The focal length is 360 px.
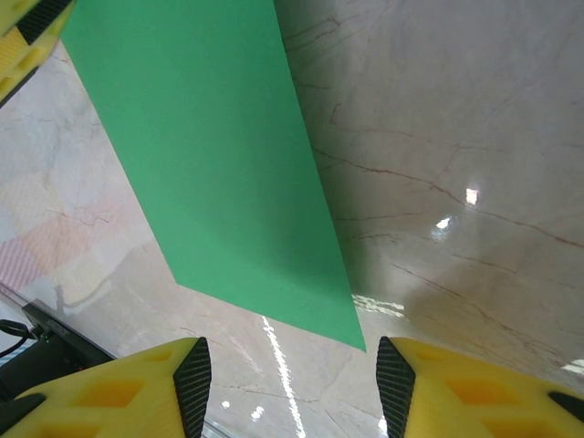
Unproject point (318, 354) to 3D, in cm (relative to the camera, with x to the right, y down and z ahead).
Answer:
(1.1, 4.8, 12.7)

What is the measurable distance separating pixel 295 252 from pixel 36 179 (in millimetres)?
182

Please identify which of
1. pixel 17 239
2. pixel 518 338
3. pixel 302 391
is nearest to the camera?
pixel 518 338

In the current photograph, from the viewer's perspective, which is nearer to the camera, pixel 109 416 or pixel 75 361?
pixel 109 416

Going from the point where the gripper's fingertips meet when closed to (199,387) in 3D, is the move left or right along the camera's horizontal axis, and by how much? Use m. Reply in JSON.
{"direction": "left", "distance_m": 0.023}

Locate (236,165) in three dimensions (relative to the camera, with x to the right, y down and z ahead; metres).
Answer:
(-0.014, -0.016, 0.102)

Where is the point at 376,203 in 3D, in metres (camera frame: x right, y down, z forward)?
(0.020, -0.004, 0.082)

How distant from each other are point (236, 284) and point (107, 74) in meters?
0.08

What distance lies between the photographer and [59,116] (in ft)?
0.49

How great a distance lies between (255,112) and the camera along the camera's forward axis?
0.291 feet

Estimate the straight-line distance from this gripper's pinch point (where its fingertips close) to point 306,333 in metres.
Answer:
0.03

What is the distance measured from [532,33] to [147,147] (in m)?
0.11

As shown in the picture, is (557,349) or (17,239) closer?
(557,349)

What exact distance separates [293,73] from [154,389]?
0.07 meters

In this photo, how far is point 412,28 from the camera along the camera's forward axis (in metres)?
0.06

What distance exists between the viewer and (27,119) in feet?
0.56

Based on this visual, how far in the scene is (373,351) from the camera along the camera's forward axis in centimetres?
10.9

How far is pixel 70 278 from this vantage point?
0.27m

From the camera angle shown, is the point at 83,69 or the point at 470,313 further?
the point at 83,69

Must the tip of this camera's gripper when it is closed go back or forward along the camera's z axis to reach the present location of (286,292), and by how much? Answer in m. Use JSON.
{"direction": "forward", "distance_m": 0.026}

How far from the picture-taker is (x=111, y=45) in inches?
4.19

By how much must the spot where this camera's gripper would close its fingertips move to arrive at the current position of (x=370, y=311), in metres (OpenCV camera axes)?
(0.022, -0.009, 0.008)

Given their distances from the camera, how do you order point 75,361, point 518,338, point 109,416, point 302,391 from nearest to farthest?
point 109,416 < point 518,338 < point 302,391 < point 75,361

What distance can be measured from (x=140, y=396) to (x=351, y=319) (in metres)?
0.06

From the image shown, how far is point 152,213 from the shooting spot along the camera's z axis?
14.5 centimetres

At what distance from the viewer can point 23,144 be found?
0.624 ft
